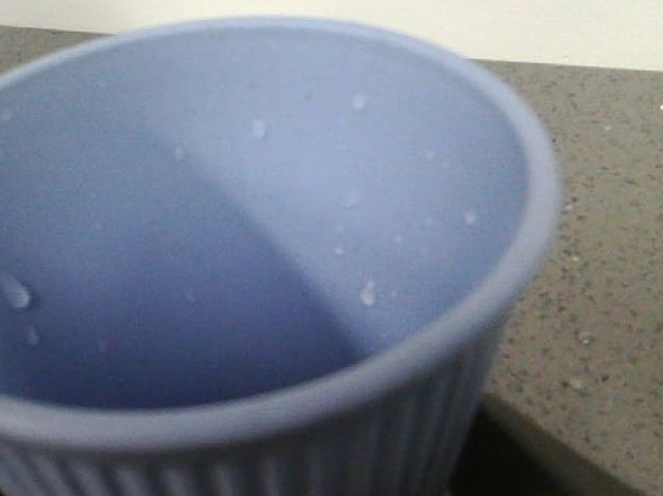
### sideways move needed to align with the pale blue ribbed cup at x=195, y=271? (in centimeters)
0.9 left

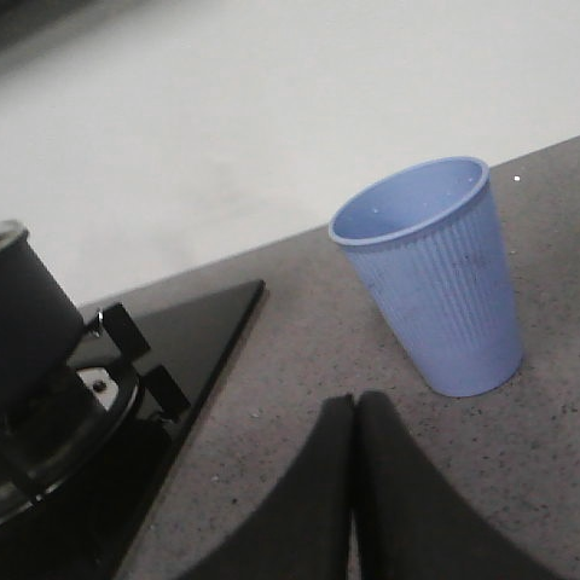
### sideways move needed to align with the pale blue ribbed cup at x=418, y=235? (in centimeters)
2.6 right

